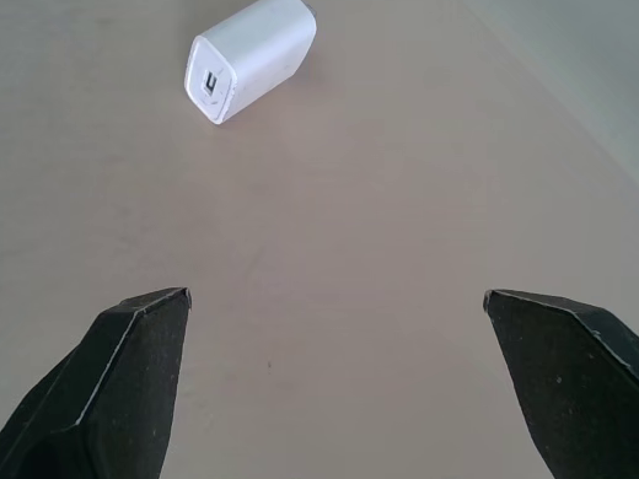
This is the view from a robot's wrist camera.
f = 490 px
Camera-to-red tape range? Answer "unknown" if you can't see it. unknown
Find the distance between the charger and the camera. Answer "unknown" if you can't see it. around 17.3 centimetres
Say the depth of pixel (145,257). around 17.4 centimetres
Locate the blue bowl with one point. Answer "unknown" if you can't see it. unknown
